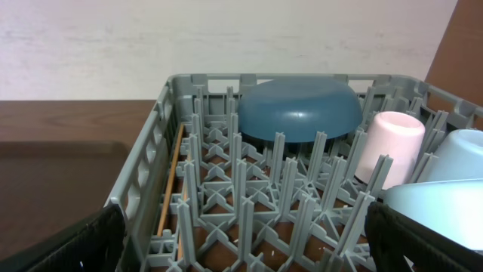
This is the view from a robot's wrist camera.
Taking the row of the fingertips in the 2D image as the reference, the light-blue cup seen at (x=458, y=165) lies above it.
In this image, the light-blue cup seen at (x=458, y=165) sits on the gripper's right.
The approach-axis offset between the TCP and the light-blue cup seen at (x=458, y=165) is 16.0 centimetres.
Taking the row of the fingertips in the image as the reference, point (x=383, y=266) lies below it.
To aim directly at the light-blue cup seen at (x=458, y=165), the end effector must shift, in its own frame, down.
